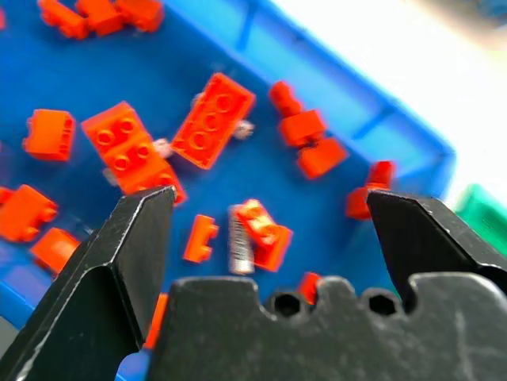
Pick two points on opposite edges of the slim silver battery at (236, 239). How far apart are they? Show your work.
True span: about 1.3 cm
Endpoints: (229, 239), (249, 239)
Apparent span = 249 - 229 = 20 px
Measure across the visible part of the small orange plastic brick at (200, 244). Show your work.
True span: about 2.9 cm
Endpoints: (195, 262), (208, 217)
Apparent span = sqrt((208 - 195)^2 + (262 - 217)^2) = 47 px
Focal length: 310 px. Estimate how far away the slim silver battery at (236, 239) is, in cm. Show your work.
Distance from the camera = focal length * true span / apparent span = 310 * 1.3 / 20 = 20.1 cm
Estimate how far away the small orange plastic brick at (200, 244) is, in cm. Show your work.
Distance from the camera = focal length * true span / apparent span = 310 * 2.9 / 47 = 19.1 cm
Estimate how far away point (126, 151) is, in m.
0.190
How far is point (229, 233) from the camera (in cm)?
21.3
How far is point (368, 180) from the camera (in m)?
0.240
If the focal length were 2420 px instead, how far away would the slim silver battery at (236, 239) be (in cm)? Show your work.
Distance from the camera = focal length * true span / apparent span = 2420 * 1.3 / 20 = 157.3 cm
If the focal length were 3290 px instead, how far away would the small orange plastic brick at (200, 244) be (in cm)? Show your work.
Distance from the camera = focal length * true span / apparent span = 3290 * 2.9 / 47 = 203.0 cm
